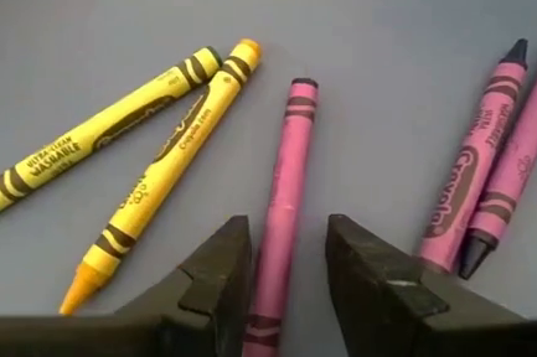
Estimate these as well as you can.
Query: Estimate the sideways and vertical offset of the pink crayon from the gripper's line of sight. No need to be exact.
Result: Left by 3 millimetres, up by 11 millimetres.
